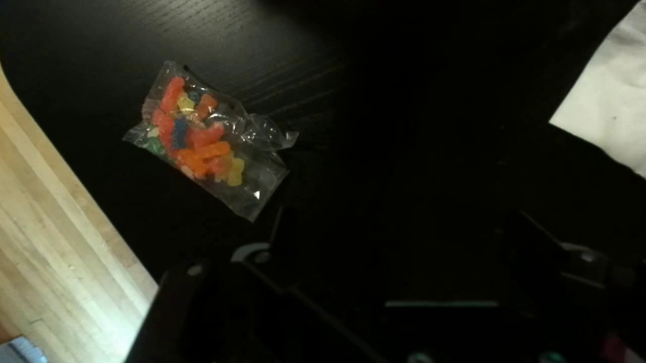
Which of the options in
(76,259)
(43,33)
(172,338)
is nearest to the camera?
(172,338)

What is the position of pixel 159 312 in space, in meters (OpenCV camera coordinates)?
(-0.041, 0.032, 0.091)

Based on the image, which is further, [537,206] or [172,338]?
[537,206]

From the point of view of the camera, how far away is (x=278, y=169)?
1.109ft

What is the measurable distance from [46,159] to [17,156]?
0.097m

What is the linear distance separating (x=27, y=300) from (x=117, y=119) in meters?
1.522

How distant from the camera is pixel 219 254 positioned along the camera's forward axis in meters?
0.381

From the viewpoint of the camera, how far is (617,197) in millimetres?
326

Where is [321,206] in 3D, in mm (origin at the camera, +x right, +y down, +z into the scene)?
(-4, 23, 354)

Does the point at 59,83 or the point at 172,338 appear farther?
the point at 59,83

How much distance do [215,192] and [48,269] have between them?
1411 millimetres

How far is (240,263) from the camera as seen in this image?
11.4cm

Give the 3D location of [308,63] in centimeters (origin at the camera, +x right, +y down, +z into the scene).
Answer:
(-1.5, -10.1, 31.3)

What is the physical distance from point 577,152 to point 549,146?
2.4cm

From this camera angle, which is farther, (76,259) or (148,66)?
(76,259)

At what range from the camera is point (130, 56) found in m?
0.324

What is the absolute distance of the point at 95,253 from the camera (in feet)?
4.370

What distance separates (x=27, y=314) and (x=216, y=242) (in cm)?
155.9

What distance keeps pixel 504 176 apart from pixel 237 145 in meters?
0.239

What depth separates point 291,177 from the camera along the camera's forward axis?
13.65 inches

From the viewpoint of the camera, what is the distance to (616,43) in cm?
28.4

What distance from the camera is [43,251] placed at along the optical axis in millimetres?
1343

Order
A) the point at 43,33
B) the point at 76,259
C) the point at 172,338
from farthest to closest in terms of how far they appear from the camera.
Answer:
the point at 76,259 > the point at 43,33 > the point at 172,338
